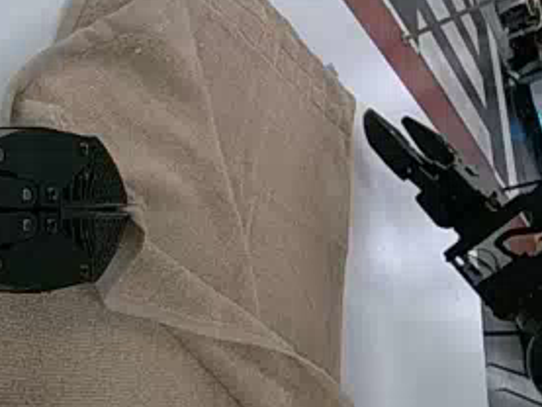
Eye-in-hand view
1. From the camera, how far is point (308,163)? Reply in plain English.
The camera is separated from point (308,163) by 0.449 m.
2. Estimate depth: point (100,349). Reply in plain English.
The depth of point (100,349) is 0.238 m.
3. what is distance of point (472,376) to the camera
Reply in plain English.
The estimated depth of point (472,376) from the camera is 0.705 m.
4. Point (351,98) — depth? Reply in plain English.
Point (351,98) sits 0.559 m from the camera.
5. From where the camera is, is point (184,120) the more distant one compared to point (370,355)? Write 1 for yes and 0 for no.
0
